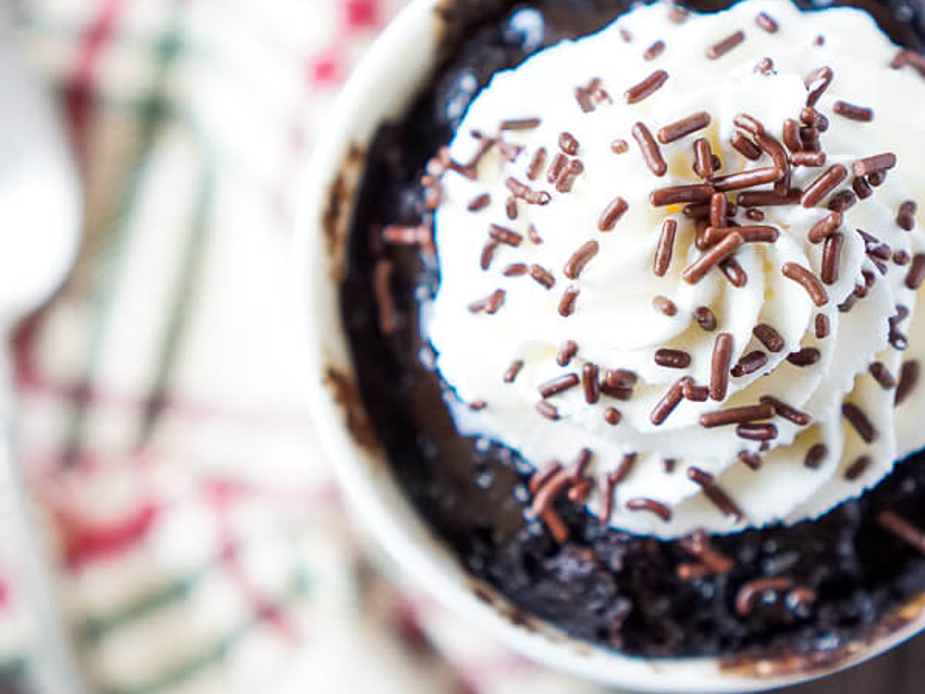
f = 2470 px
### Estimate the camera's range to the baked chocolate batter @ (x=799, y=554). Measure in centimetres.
~26.2 centimetres

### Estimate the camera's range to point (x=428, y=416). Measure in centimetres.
~26.4 centimetres

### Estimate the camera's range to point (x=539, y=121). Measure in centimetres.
~24.9 centimetres

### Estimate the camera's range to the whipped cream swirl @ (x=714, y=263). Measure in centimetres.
~23.9 centimetres

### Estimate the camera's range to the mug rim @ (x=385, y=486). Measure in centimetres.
~26.4 centimetres

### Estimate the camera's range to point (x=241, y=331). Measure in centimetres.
~32.9 centimetres

